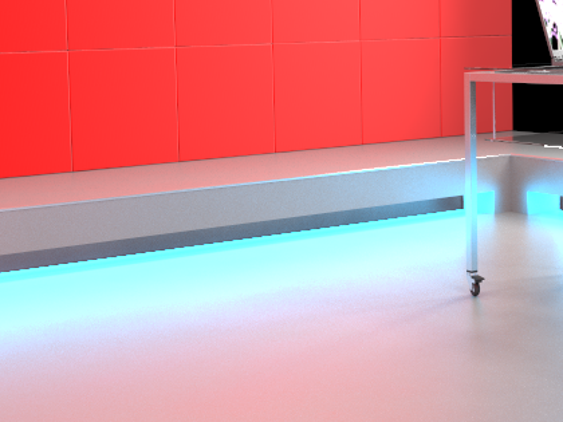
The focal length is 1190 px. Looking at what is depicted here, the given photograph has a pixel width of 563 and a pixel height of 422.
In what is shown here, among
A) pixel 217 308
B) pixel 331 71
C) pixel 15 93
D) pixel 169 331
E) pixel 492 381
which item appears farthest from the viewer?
pixel 331 71

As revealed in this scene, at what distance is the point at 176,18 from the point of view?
5064 millimetres

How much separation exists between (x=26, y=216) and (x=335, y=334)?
1.27m

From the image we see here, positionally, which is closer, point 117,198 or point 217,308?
point 217,308

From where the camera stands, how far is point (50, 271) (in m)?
4.14

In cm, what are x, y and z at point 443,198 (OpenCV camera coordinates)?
(71, -5, 523)

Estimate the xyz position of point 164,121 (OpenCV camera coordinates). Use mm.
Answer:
(-505, -387, 5093)

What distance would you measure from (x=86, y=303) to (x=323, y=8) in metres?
2.35

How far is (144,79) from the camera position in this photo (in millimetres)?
5017

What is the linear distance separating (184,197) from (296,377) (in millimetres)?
1545

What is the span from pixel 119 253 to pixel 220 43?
1.26 metres

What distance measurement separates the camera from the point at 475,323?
330 cm

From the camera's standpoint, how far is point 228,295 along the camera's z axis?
12.2 feet

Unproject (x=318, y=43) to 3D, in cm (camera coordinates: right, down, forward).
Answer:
(17, -78, 549)

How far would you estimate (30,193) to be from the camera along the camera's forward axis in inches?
168

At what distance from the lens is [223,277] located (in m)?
3.97

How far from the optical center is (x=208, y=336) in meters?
3.22

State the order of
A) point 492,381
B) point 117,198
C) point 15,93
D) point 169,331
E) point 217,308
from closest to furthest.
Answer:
point 492,381 → point 169,331 → point 217,308 → point 117,198 → point 15,93

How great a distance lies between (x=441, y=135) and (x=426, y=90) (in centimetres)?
25

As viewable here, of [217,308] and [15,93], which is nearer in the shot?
[217,308]

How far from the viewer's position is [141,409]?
2631mm

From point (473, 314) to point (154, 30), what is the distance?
2.21 meters

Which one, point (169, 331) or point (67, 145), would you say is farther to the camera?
point (67, 145)
